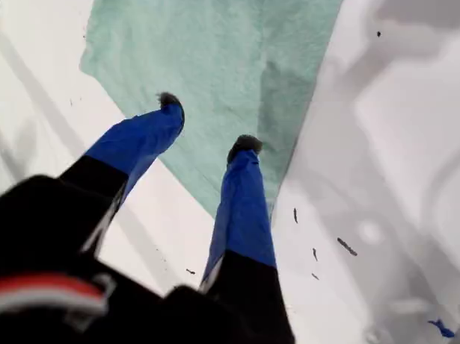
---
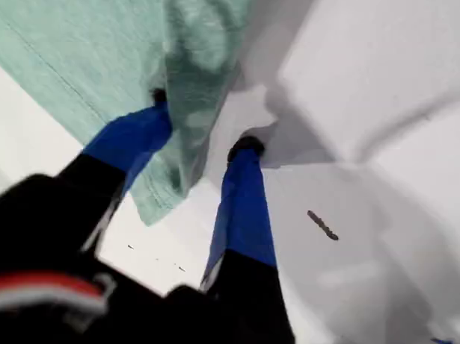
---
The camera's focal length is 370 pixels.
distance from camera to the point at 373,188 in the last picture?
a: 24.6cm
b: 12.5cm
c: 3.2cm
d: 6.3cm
b
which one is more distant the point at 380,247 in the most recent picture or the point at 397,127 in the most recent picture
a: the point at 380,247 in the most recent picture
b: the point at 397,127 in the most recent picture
a
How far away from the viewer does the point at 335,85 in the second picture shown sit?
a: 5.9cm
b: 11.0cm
b
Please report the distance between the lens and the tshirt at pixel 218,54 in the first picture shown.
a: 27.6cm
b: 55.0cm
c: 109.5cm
a
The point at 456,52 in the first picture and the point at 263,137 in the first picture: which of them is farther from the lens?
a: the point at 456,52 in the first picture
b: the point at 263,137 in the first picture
b
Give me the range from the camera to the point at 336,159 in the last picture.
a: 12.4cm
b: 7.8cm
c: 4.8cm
a
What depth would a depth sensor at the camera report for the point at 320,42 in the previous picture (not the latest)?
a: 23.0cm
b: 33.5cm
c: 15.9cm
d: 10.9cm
a
